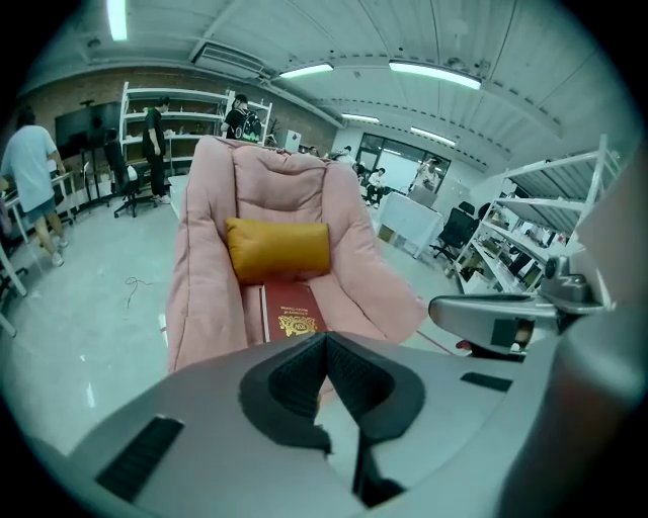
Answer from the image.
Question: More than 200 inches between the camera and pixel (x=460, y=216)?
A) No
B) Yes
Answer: A)

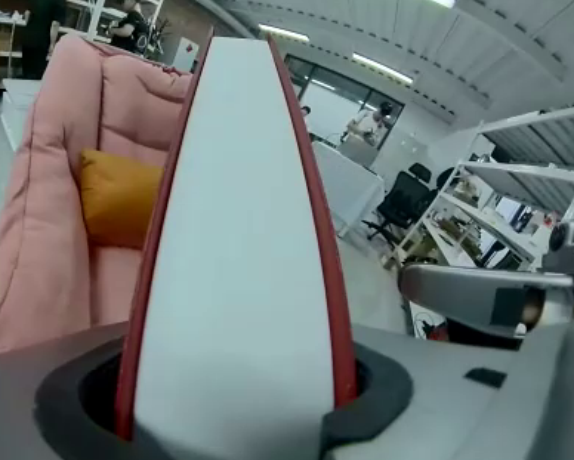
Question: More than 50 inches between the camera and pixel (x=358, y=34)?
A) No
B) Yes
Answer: B)

